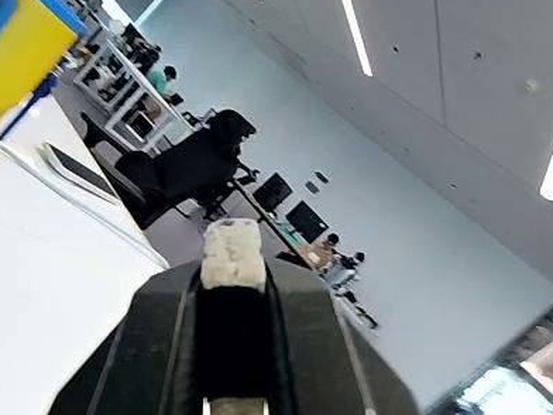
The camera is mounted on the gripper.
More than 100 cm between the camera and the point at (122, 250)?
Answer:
No
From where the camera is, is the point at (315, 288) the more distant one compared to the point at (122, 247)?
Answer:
No
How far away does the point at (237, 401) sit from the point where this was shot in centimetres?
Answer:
7.6
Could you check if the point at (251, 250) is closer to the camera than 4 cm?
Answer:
No
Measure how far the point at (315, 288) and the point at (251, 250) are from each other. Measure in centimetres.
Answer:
1.5
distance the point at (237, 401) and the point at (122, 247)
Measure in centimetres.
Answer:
63.4
